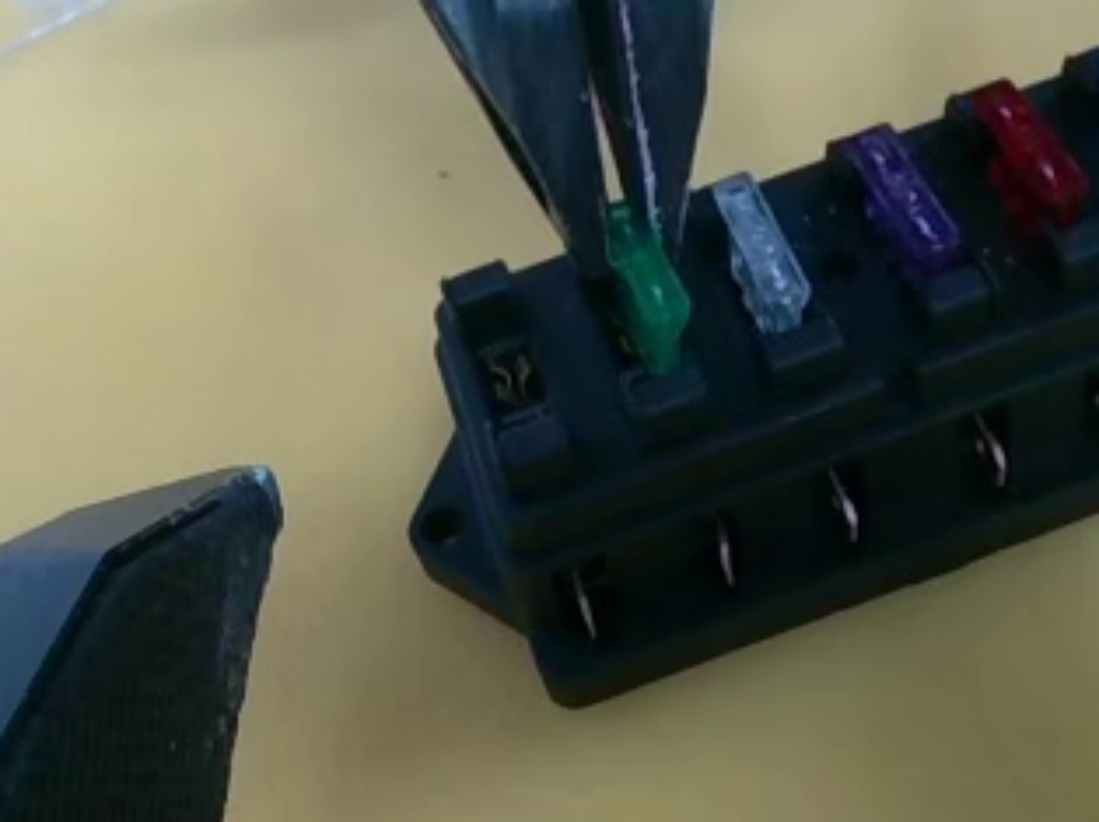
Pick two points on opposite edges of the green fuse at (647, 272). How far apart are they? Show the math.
Actual size ~ 1.9 cm
Edges: (632, 208), (671, 371)
Apparent size = sqrt((671 - 632)**2 + (371 - 208)**2) = 168 px
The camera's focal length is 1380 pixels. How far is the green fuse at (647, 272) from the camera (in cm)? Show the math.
Distance = focal length * actual size / apparent size = 1380 * 1.9 / 168 = 15.6 cm
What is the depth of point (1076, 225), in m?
0.15
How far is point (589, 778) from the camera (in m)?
0.15
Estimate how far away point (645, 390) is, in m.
0.15
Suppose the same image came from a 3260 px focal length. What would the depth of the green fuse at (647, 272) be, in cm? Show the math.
Distance = focal length * actual size / apparent size = 3260 * 1.9 / 168 = 36.9 cm
